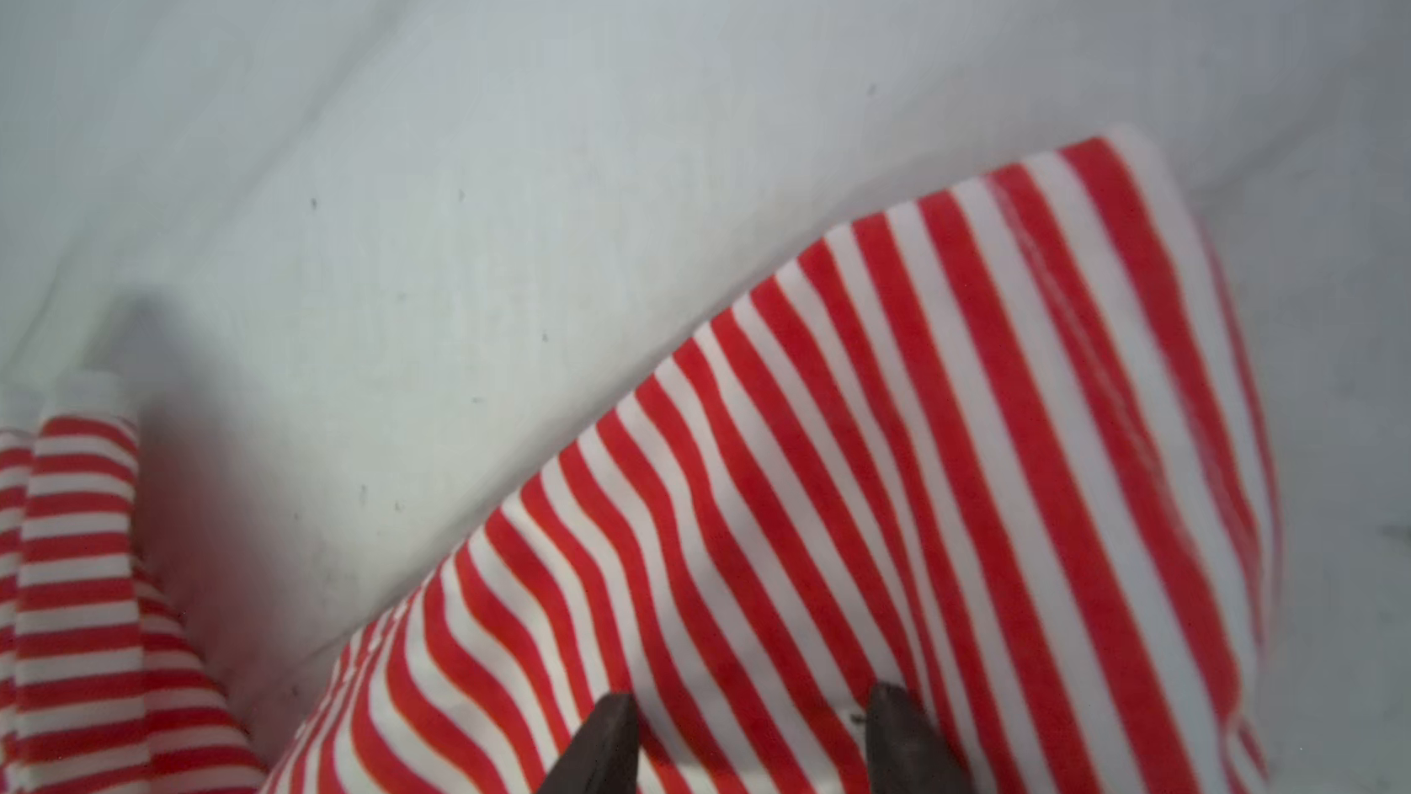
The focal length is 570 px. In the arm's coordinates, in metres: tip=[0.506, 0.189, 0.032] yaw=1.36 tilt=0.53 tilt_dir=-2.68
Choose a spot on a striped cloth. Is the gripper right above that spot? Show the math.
Striped cloth: at (776, 542)
Going straight down, the gripper lands at: (747, 708)
Error right in the picture ≈ 0.005 m
Error up in the picture ≈ 0.028 m
Picture right, in the arm's axes = (cos(yaw), sin(yaw)) = (cos(1.36), sin(1.36)) = (0.209, 0.978)
Picture up, in the arm's axes = (-sin(yaw), cos(yaw)) = (-0.978, 0.209)
Move = error right · picture right + error up · picture up = 0.005 · (0.209, 0.978) + 0.028 · (-0.978, 0.209) = (-0.026, 0.011) m
Target = tip + move = (0.506, 0.189) + (-0.026, 0.011) = (0.480, 0.200) m
Length of the move = √((-0.026)² + 0.011²) = 0.028 m
Lined up (within 0.02 m)? 0.028 ≥ 0.02, so no
